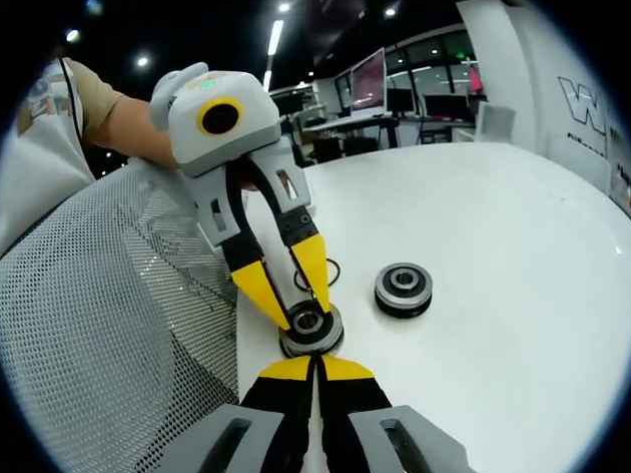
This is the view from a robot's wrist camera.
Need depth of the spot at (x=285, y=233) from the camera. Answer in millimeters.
131 mm
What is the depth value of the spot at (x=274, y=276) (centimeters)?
20.4 cm
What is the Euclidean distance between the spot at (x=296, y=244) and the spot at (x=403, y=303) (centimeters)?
7.8 cm
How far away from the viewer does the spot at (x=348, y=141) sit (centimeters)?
253.1 cm
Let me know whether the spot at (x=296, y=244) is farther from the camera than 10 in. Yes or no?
no
